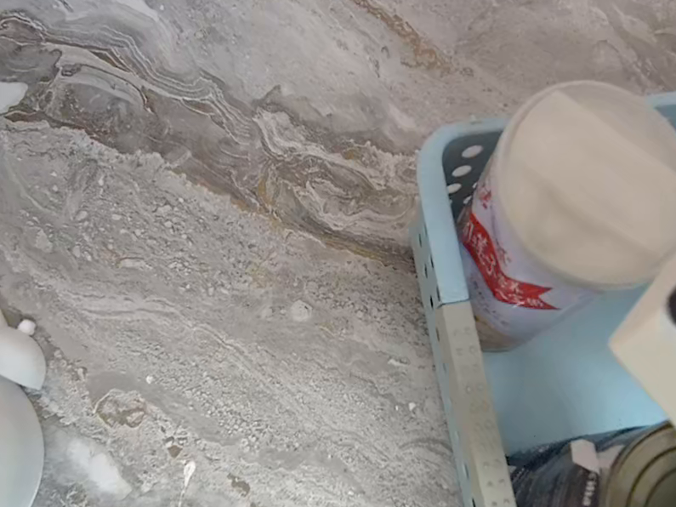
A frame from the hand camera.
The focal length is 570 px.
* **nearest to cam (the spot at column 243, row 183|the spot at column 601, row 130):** The spot at column 601, row 130.
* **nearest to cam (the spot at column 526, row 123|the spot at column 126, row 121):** The spot at column 526, row 123.
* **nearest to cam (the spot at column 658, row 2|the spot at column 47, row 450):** The spot at column 47, row 450.
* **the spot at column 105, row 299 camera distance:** 28 centimetres.
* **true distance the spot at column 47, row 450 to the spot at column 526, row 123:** 23 centimetres.
